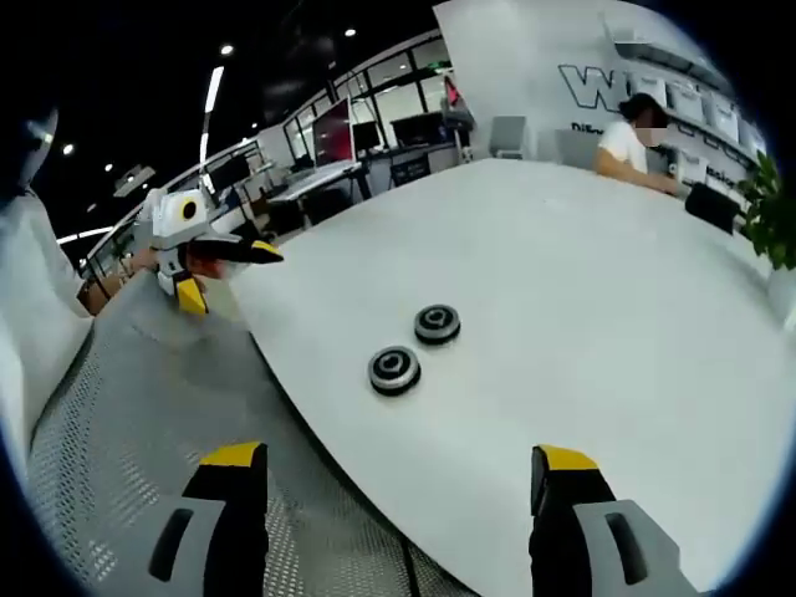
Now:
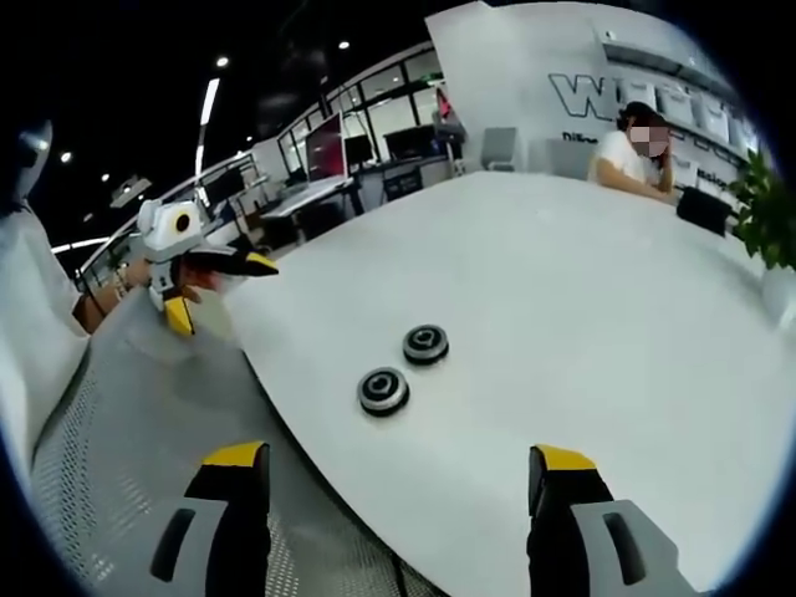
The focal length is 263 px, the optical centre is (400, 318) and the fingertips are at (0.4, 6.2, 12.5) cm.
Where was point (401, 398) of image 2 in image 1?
[411, 377]
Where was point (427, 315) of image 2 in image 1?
[436, 296]
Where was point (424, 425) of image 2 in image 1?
[434, 407]
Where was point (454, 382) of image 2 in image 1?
[464, 364]
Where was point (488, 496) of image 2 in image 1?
[495, 485]
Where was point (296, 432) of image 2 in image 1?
[303, 414]
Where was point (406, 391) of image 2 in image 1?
[417, 370]
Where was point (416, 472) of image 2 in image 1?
[426, 453]
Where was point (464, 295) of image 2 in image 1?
[474, 277]
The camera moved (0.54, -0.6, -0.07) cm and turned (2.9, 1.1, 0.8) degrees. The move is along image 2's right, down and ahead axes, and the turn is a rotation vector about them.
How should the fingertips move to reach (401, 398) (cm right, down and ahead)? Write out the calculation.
Match in image 1: (411, 377)
Lens distortion: small
With the camera's turn undone = (411, 377) rotated by (-2.9, -1.1, -0.8) degrees = (407, 391)
Disparity in y = 391 - 398 = -7 px, too small to triangulate
Depth ~ 20.2 cm
Right of the camera ~ 0.0 cm
Down from the camera ~ 6.4 cm
Offset = (right, down, depth) - fingertips = (0.0, 6.4, 20.2) - (0.4, 6.2, 12.5) = (-0.4, 0.2, 7.7) cm
Between the fingers? no
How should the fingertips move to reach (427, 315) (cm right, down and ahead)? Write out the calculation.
Match in image 1: (436, 296)
Lens distortion: small
With the camera's turn undone = (436, 296) rotated by (-2.9, -1.1, -0.8) degrees = (431, 309)
Disparity in y = 309 - 315 = -6 px, too small to triangulate
Depth ~ 30.0 cm
Right of the camera = (x - centre x) * depth / focal length = (427 - 400) * 30.0 / 263 = 3.1 cm
Down from the camera = (y - centre y) * depth / focal length = (315 - 318) * 30.0 / 263 = -0.3 cm
Offset = (right, down, depth) - fingertips = (3.1, -0.3, 30.0) - (0.4, 6.2, 12.5) = (2.7, -6.5, 17.5) cm
Between the fingers? no
